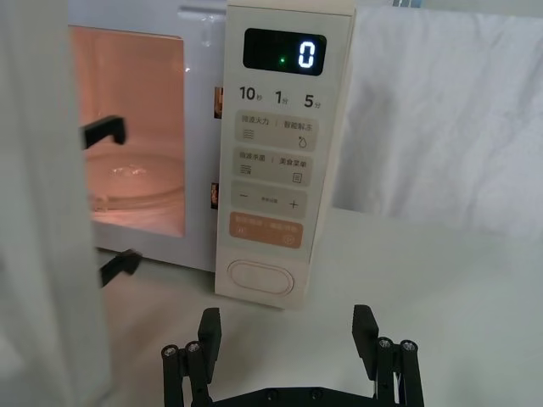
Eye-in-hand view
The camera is 221 millimeters above the work surface.
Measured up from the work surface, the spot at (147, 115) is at 90 millimeters.
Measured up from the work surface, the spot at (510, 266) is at 0 millimeters.
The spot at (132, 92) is 126 millimeters above the work surface.
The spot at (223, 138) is 156 millimeters above the work surface.
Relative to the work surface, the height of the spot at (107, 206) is 46 millimeters.
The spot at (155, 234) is 44 millimeters above the work surface.
